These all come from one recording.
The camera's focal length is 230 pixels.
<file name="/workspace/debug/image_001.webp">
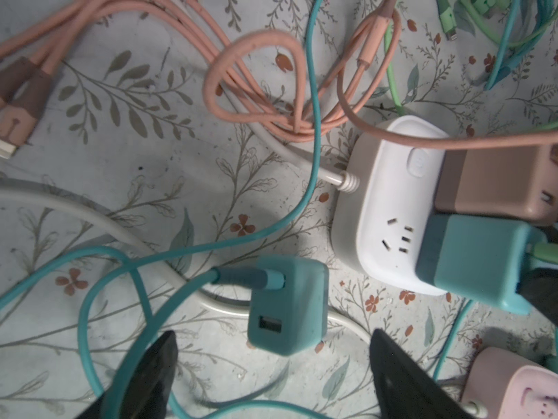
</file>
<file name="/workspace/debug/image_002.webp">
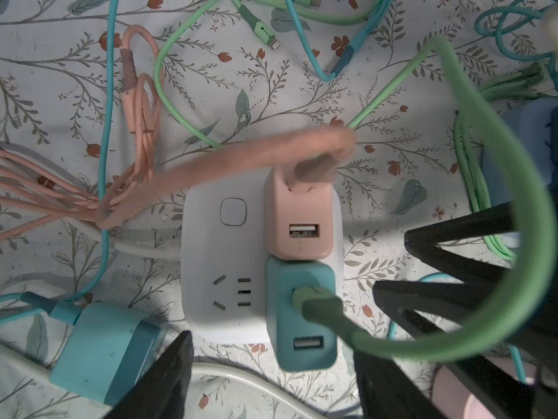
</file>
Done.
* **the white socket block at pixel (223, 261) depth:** 12.4 centimetres.
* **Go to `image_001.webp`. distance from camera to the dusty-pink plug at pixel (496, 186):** 12.3 centimetres.
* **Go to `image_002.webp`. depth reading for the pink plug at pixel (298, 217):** 9.7 centimetres.
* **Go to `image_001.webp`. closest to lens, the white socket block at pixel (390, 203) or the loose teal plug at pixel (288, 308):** The loose teal plug.
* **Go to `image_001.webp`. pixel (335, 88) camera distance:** 15.8 centimetres.
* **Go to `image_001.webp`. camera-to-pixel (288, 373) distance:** 15.7 centimetres.
